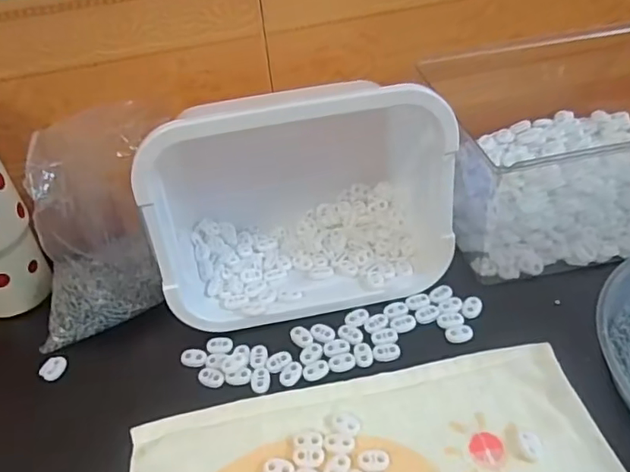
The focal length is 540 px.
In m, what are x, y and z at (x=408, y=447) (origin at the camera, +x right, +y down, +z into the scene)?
(0.067, 0.152, 0.388)

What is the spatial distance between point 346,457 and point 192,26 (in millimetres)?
387

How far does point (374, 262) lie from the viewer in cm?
51.1

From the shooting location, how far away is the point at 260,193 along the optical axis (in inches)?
22.38

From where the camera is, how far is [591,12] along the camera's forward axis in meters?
0.580

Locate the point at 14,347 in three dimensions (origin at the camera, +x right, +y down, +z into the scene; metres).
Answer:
(-0.316, 0.117, 0.560)

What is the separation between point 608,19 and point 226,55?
409 millimetres

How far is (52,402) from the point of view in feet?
1.981

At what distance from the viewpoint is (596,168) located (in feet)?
1.808

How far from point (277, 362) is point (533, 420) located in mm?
201

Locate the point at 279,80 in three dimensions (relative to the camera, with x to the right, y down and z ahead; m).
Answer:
(-0.035, -0.156, 0.542)

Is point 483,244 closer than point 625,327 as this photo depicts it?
No

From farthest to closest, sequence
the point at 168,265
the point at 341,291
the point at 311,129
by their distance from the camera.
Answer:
the point at 311,129, the point at 341,291, the point at 168,265

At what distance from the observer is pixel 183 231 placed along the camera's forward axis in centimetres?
53.7

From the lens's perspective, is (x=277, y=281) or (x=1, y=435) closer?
(x=277, y=281)

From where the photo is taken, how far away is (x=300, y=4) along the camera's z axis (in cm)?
50.4

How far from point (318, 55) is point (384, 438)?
0.360 meters

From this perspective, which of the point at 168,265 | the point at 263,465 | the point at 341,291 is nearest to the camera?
the point at 263,465

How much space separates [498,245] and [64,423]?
0.517m

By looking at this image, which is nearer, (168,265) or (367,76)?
(168,265)

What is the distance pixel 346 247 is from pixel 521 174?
200 millimetres

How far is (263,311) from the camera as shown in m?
0.480

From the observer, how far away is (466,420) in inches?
15.78
